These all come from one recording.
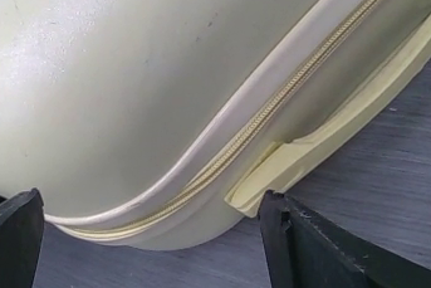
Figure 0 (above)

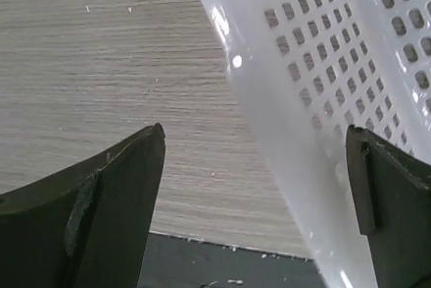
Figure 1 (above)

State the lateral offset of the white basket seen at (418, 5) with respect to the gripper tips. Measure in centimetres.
right: 8.5 centimetres

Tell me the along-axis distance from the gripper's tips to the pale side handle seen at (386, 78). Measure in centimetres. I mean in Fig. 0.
11.7 centimetres

